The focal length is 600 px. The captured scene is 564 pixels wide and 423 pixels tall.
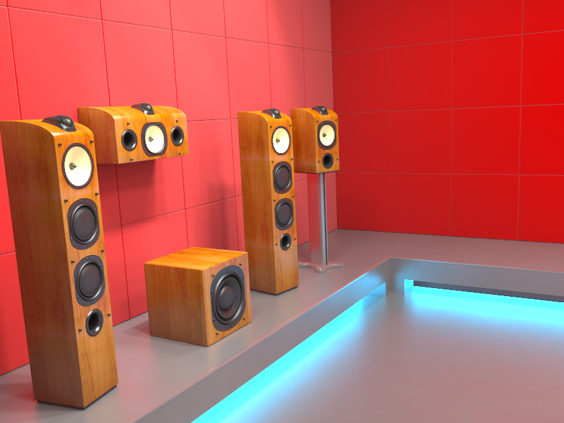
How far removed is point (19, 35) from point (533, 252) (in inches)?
134

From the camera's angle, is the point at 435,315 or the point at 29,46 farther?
the point at 435,315

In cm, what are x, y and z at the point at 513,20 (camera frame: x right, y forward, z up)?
(164, 422, 136)

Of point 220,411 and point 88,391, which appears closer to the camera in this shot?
point 88,391

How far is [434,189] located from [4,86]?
10.8 feet

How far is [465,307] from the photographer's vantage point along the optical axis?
379cm

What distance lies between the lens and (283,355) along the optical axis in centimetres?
292

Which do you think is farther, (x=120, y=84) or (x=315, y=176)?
(x=315, y=176)

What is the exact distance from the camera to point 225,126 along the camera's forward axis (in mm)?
3747

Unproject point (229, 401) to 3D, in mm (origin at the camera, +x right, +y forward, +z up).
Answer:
(-235, 2690, -861)

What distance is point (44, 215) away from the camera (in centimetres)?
206

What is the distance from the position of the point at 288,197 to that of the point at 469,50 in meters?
2.02

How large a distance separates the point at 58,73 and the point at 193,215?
1.16 meters

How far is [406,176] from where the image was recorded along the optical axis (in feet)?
15.8

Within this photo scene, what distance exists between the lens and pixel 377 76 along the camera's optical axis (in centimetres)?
481

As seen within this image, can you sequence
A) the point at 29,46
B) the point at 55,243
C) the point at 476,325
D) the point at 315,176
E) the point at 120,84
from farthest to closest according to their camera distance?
the point at 315,176 > the point at 476,325 > the point at 120,84 > the point at 29,46 > the point at 55,243

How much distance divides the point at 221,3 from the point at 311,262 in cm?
175

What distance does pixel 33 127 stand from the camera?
2.02m

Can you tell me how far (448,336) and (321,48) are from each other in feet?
8.46

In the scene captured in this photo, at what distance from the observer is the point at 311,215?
3.93 m

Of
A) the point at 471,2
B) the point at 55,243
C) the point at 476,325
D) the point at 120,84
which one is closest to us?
the point at 55,243

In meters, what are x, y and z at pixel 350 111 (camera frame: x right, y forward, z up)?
(0.57, 4.98, 0.84)

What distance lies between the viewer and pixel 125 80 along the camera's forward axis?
3.02m
